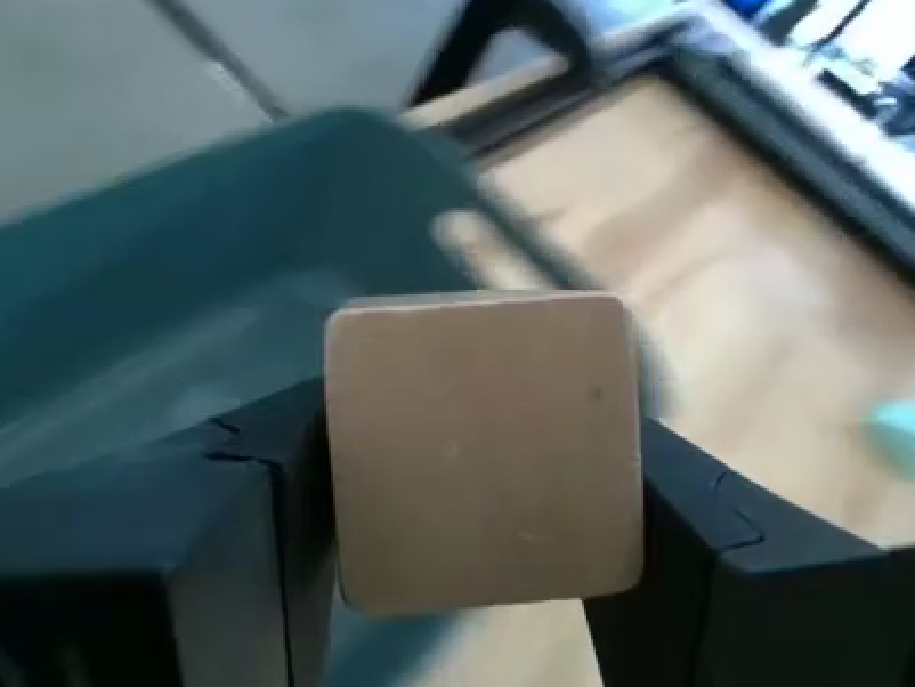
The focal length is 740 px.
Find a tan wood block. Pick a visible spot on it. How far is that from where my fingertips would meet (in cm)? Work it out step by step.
Where the fingertips would meet: at (443, 417), depth ≈ 11.0 cm
Tan wood block: at (482, 450), depth ≈ 7.4 cm
Ahead = object depth − fingertip depth = 7.4 − 11.0 = -3.6 cm
Right of the fingertips ≈ 0.1 cm
Down from the fingertips ≈ -0.3 cm
Total distance = √(ahead² + right² + down²) = √((-3.6)² + 0.1² + (-0.3)²) = 3.6 cm
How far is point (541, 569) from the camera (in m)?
0.074
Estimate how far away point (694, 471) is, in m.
0.075
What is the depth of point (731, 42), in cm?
55.7
